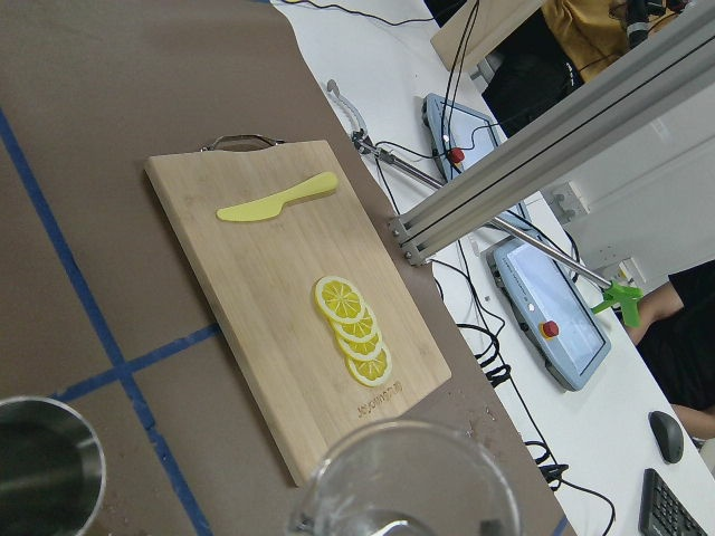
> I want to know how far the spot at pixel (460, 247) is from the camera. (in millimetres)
about 946 millimetres
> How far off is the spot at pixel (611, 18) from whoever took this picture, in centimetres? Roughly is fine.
about 137 centimetres
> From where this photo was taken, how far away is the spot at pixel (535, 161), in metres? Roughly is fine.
about 0.52 metres
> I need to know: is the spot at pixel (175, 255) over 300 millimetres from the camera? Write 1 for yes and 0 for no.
1
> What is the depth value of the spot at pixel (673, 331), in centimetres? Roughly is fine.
about 148 centimetres
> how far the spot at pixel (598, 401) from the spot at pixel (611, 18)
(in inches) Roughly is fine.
about 40 inches
